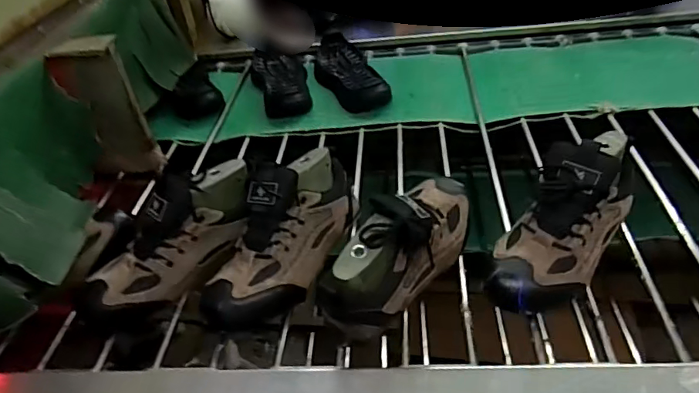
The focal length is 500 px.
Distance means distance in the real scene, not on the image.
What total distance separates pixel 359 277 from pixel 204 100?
61.1 cm

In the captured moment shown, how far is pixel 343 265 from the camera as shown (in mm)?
501

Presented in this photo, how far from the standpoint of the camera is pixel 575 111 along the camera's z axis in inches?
33.90

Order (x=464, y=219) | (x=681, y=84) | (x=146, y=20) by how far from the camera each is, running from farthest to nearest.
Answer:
(x=146, y=20), (x=681, y=84), (x=464, y=219)

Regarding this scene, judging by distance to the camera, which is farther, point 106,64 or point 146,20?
point 146,20

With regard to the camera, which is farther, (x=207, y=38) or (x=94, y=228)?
(x=207, y=38)

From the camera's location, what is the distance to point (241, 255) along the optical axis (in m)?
0.589

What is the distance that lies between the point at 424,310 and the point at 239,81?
2.060ft

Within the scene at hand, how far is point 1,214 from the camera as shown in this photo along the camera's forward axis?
588 millimetres

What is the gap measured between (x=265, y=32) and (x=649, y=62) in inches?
31.04

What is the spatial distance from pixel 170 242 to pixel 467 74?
2.296 ft

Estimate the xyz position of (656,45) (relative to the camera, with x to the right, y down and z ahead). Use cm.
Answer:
(60.8, -30.0, 98.7)

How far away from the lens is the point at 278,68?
3.560 ft

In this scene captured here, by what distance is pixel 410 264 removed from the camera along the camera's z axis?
547 mm

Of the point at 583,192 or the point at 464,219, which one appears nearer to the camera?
the point at 583,192

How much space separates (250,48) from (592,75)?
0.722 metres

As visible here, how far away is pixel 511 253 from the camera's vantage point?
1.819 ft

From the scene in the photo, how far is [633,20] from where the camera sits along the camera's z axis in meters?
1.097

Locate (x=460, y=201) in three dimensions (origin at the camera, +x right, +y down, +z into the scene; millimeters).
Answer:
(142, 6, 639)

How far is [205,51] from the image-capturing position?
116.9 cm

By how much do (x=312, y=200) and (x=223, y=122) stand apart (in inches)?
16.76

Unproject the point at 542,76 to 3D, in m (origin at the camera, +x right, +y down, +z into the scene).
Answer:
(0.377, -0.234, 0.972)

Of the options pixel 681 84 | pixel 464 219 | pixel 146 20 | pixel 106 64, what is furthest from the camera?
pixel 146 20
